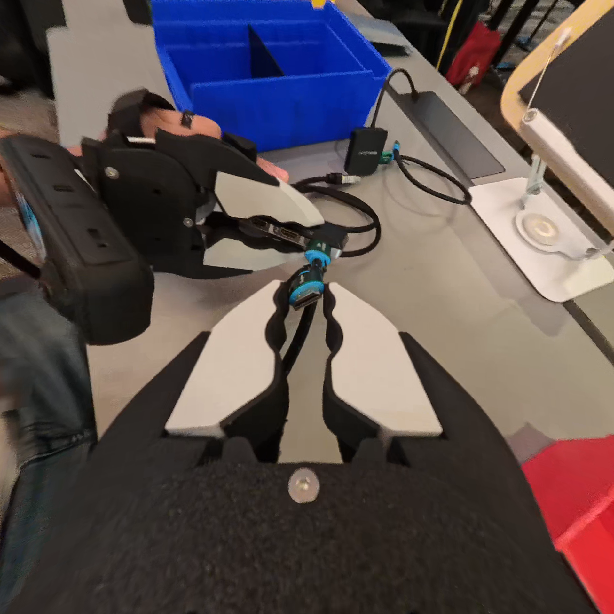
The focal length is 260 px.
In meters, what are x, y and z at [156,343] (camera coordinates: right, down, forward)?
(-0.156, 0.038, 0.267)

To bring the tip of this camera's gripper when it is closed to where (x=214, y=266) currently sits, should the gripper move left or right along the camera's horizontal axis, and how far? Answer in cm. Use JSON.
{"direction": "left", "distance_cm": 7.0}

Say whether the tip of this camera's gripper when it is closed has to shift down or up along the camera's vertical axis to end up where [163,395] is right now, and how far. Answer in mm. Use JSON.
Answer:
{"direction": "down", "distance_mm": 34}

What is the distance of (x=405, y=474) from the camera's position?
0.051m

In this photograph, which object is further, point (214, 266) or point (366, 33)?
point (366, 33)

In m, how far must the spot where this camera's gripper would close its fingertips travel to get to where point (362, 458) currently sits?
0.098

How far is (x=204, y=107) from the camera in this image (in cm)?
31.3

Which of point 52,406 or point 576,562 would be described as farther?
point 52,406

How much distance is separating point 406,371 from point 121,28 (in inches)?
30.78

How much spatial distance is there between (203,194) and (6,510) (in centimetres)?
36.1

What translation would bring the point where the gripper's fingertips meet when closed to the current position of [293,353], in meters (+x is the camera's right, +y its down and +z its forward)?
(-0.008, 0.040, 0.023)

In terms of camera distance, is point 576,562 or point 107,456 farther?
point 576,562

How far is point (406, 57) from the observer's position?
608 millimetres

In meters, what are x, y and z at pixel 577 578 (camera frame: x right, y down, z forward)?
(0.240, 0.241, 0.228)

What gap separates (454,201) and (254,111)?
12.67 inches

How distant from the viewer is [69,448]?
0.957 ft

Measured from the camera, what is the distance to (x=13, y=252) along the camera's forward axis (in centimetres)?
58.2

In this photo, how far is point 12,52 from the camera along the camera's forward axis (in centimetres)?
75.6

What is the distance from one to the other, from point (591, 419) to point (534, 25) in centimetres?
432.5

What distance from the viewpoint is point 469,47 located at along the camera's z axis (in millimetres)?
1793

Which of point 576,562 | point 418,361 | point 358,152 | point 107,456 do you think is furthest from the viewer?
point 358,152

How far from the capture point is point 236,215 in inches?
6.86

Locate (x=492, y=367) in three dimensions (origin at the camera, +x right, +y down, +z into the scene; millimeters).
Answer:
(226, 74, 313)

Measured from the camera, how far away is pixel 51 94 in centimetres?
77.7

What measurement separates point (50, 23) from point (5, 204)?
1.028m

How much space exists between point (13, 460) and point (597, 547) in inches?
22.96

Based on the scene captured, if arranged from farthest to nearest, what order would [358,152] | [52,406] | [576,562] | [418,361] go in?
[358,152] → [52,406] → [576,562] → [418,361]
